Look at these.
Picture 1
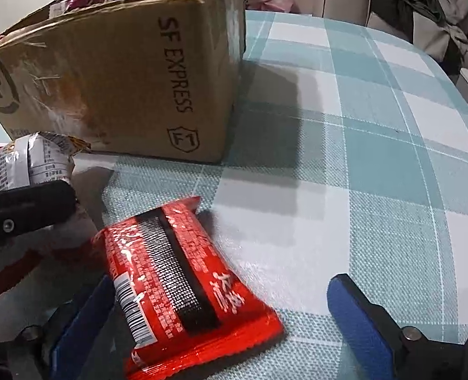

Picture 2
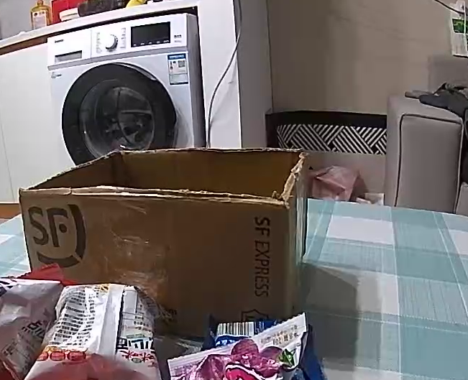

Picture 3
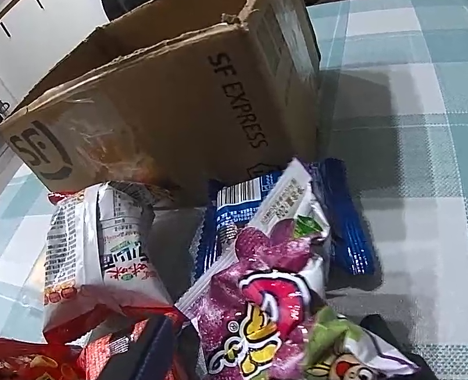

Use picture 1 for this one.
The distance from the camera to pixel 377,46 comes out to 0.300 metres.
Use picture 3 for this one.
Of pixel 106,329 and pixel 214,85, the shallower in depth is pixel 214,85.
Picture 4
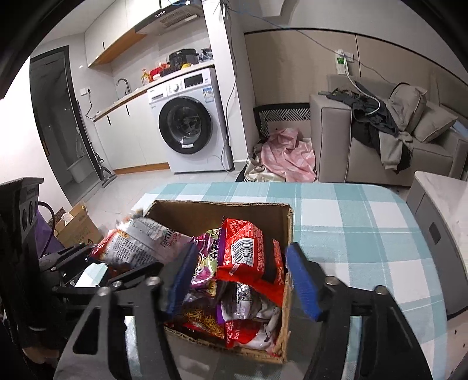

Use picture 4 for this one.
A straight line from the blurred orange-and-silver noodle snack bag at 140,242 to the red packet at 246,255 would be 0.107 metres long.
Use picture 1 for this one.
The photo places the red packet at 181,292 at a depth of 0.096 metres.
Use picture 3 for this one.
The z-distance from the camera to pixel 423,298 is 0.125 metres.
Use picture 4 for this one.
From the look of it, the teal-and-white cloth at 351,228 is 0.271 metres from the camera.
